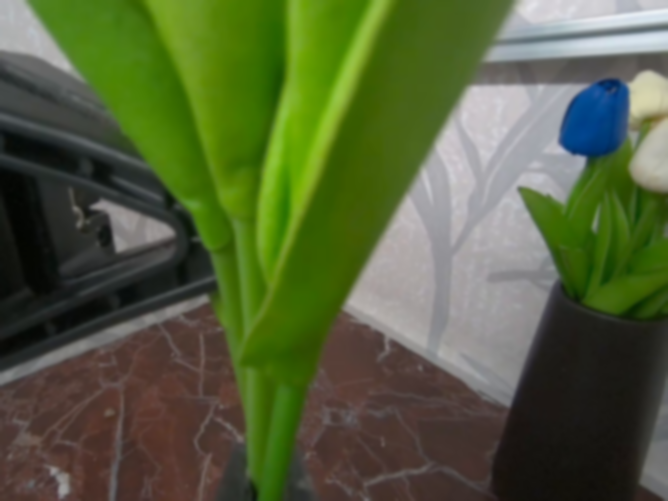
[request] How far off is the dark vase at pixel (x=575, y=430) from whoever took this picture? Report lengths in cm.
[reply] 33.4 cm.
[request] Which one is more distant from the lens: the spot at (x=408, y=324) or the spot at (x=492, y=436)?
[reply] The spot at (x=408, y=324).
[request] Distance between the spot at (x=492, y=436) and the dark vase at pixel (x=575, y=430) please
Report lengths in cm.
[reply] 16.0 cm.
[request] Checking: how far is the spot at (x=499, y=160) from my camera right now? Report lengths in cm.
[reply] 49.9 cm.
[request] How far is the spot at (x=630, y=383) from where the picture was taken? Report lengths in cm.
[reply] 31.2 cm.
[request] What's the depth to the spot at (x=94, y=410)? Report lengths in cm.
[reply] 45.0 cm.
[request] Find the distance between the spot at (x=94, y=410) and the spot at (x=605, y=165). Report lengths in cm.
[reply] 57.2 cm.
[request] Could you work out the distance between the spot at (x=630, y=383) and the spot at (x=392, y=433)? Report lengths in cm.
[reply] 23.5 cm.
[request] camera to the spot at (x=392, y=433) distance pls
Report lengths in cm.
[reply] 46.6 cm.
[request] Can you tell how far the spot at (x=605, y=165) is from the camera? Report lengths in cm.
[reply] 29.0 cm.
